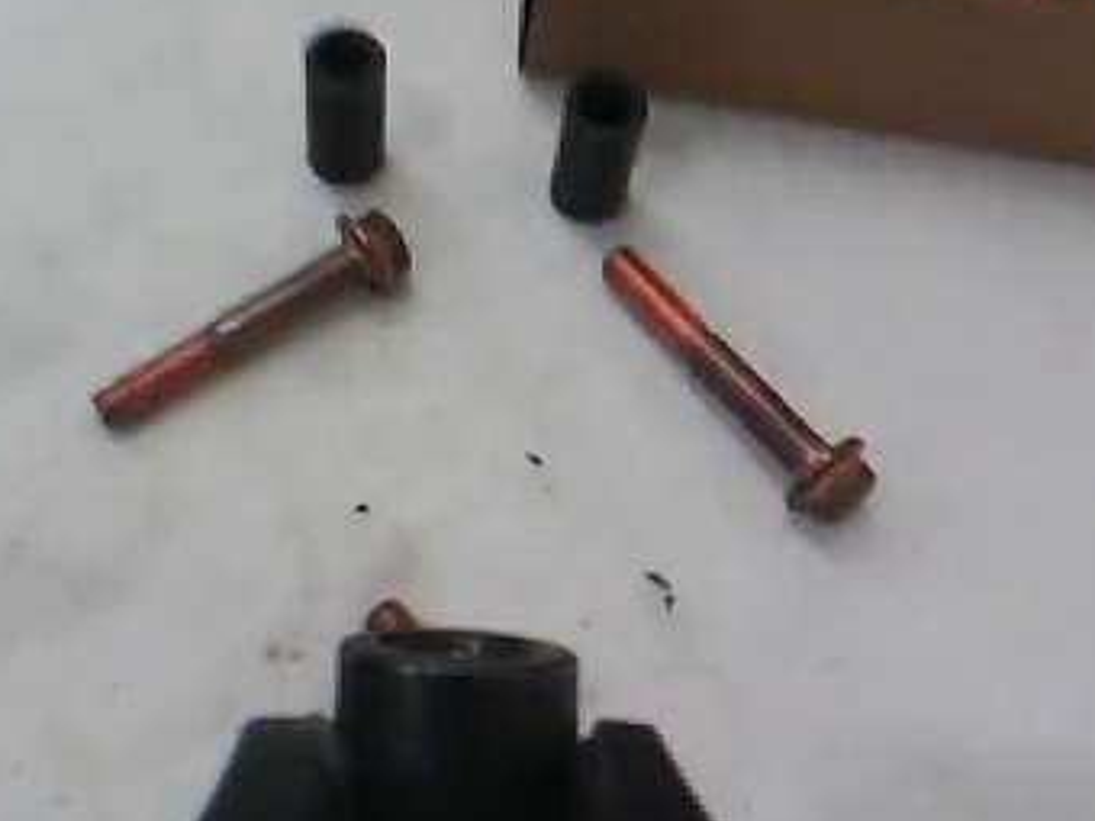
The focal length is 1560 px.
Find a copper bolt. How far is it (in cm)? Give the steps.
Pixel: (368, 262)
Edges: (94, 396), (402, 235)
Size in pixels = √((402 - 94)² + (396 - 235)²) = 348 px
True size ≈ 6.8 cm
Distance = focal length × true size / size in pixels = 1560 × 6.8 / 348 = 30.5 cm
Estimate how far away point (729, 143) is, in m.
0.34
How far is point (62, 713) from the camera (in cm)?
28.7
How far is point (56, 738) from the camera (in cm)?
28.5
